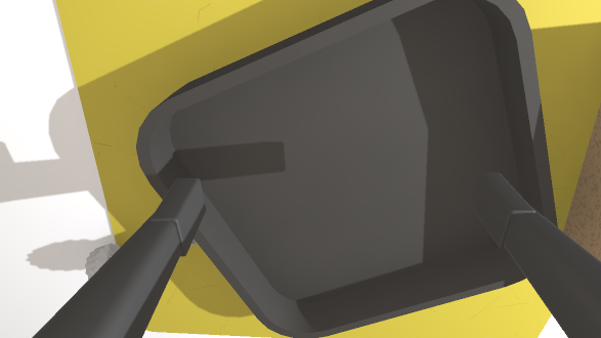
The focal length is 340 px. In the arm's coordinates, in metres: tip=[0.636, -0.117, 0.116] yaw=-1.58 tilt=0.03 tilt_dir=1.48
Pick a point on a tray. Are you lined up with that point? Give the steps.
Tray: at (361, 157)
Where the gripper would land: (336, 139)
Offset right in the picture ≈ 0.014 m
Offset up in the picture ≈ -0.011 m
Picture right, in the arm's axes = (cos(yaw), sin(yaw)) = (cos(-1.58), sin(-1.58)) = (-0.009, -1.000)
Picture up, in the arm's axes = (-sin(yaw), cos(yaw)) = (1.000, -0.009)
Move = offset right × picture right + offset up × picture up = 0.014 × (-0.009, -1.000) + (-0.011) × (1.000, -0.009) = (-0.011, -0.014) m
New position = tip + move = (0.636, -0.117) + (-0.011, -0.014) = (0.625, -0.131) m
Length of the move = √((-0.011)² + (-0.014)²) = 0.018 m
Lined up (within 0.02 m)? 0.018 < 0.02, so yes
